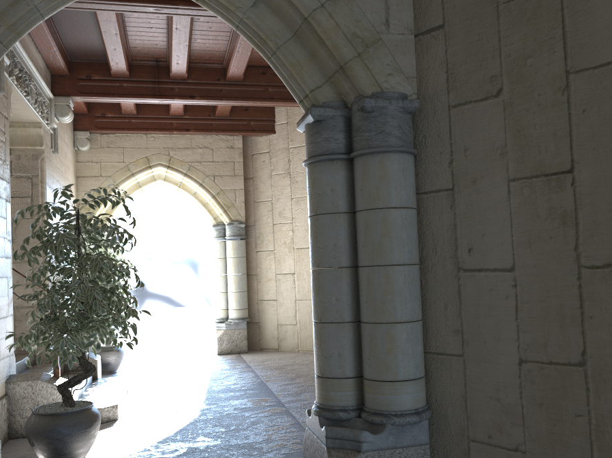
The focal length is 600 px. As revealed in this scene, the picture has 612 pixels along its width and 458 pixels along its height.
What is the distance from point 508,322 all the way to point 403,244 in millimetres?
503

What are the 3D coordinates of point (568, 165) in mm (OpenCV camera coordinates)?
(919, -222, 2106)

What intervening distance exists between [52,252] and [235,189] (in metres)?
4.93

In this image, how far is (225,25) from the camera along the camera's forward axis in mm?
5602

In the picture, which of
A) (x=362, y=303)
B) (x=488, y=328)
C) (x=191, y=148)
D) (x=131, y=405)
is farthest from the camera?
(x=191, y=148)

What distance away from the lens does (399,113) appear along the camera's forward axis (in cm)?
248

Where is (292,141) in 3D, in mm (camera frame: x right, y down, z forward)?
(-176, -1168, 8078)

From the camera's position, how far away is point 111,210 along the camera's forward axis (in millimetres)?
7960

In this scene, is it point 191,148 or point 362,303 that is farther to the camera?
point 191,148

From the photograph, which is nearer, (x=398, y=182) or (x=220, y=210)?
(x=398, y=182)

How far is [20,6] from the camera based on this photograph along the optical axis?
93.0 inches

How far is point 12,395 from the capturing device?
4092 millimetres

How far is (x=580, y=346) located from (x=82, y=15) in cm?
483

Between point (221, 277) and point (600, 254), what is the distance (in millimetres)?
6553

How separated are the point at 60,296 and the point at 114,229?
1.78ft

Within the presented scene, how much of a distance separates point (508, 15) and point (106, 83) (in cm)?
498

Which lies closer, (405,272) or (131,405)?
(405,272)

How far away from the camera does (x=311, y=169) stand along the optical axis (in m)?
2.63

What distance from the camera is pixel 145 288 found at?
9.62 metres

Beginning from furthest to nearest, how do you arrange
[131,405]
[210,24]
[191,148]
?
[191,148]
[210,24]
[131,405]

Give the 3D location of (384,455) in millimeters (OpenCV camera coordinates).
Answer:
(308, 895, 2347)

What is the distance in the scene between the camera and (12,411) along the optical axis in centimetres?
408

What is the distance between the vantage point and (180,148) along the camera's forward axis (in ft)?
26.5
